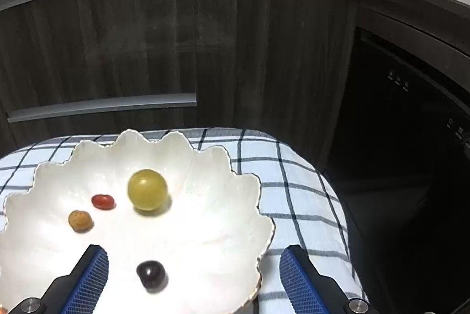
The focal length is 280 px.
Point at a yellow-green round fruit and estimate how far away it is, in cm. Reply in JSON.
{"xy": [147, 190], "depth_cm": 31.5}
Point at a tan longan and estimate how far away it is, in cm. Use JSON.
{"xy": [80, 220], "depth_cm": 30.2}
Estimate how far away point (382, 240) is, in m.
0.532
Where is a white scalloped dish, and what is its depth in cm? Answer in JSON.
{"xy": [217, 221], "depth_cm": 30.4}
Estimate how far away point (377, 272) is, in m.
0.546
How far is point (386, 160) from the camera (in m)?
0.513
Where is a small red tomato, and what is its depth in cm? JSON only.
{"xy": [103, 201], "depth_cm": 33.3}
